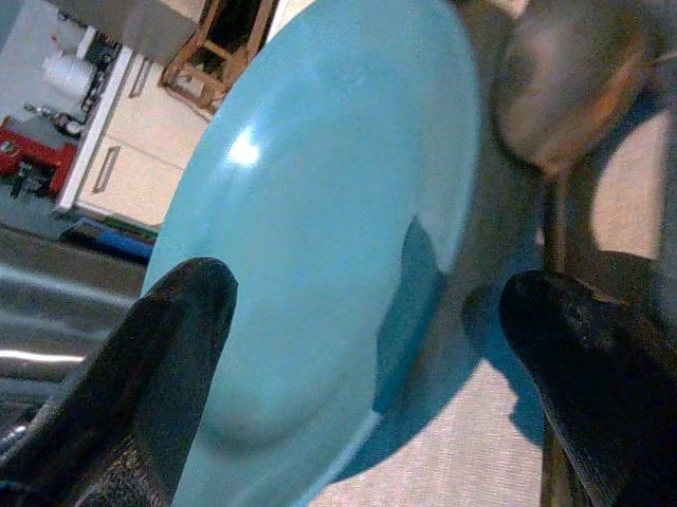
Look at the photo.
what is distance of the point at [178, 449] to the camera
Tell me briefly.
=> The camera is 7.2 centimeters from the point at [178, 449].
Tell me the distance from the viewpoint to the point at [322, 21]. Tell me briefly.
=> About 17.9 centimeters.
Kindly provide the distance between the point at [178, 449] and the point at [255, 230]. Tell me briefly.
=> Close to 14.5 centimeters.
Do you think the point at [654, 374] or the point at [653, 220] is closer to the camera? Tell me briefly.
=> The point at [654, 374] is nearer.
